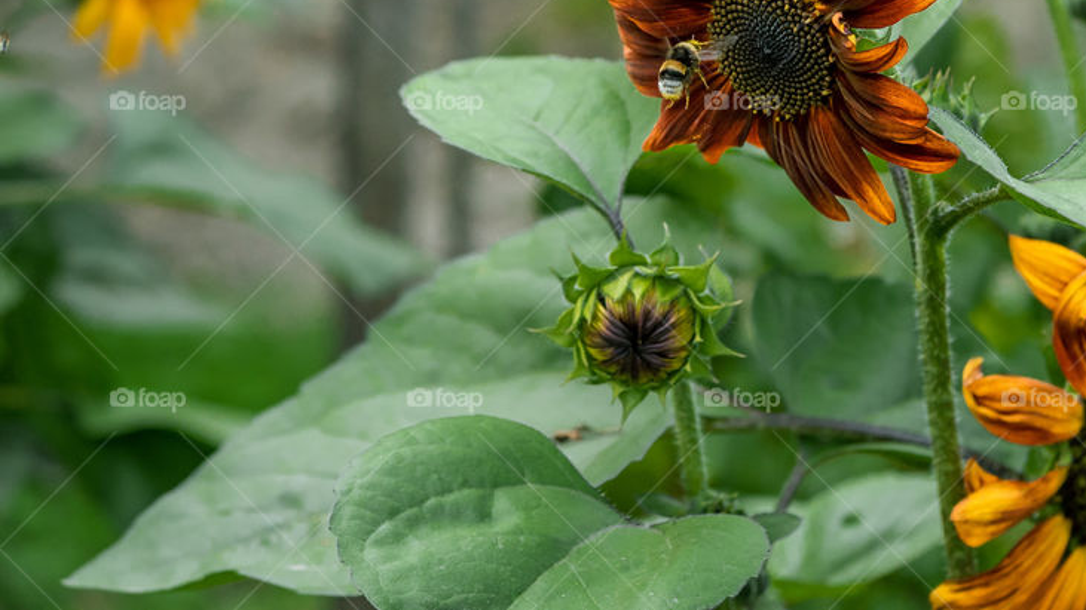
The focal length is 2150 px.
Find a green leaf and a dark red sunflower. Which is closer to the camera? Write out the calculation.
Green leaf: pixel (378, 402), depth ~ 60.2 cm
Dark red sunflower: pixel (776, 30), depth ~ 53.1 cm
Depths: 53.1 < 60.2
Closer: dark red sunflower
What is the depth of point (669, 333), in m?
0.530
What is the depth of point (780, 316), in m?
0.640
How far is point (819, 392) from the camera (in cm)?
63.4
